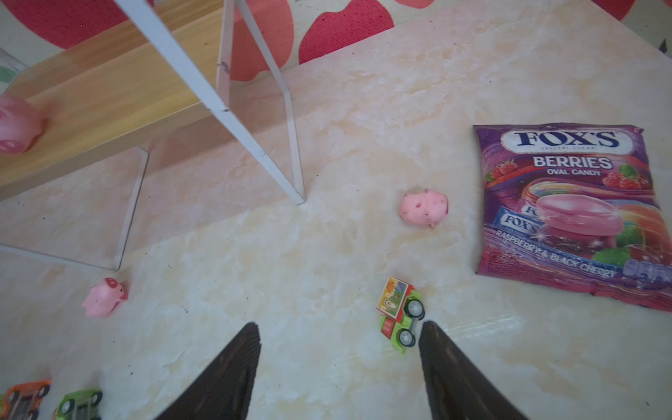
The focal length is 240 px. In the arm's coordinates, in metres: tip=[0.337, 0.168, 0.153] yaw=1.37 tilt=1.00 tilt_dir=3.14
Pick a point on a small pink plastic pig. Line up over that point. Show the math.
Small pink plastic pig: at (423, 209)
Spot straight below the gripper: (380, 335)
Error right in the picture ~ 0.053 m
Error up in the picture ~ 0.101 m
Picture right, in the arm's axes = (cos(yaw), sin(yaw)) = (cos(1.37), sin(1.37)) = (0.199, 0.980)
Picture up, in the arm's axes = (-sin(yaw), cos(yaw)) = (-0.980, 0.199)
Move = error right * picture right + error up * picture up = 0.053 * (0.199, 0.980) + 0.101 * (-0.980, 0.199) = (-0.088, 0.072) m
Target = tip + move = (0.337, 0.168) + (-0.088, 0.072) = (0.249, 0.240) m
Length of the move = sqrt((-0.088)**2 + 0.072**2) = 0.114 m
Lined up already (within 0.02 m)? 0.114 >= 0.02, so no
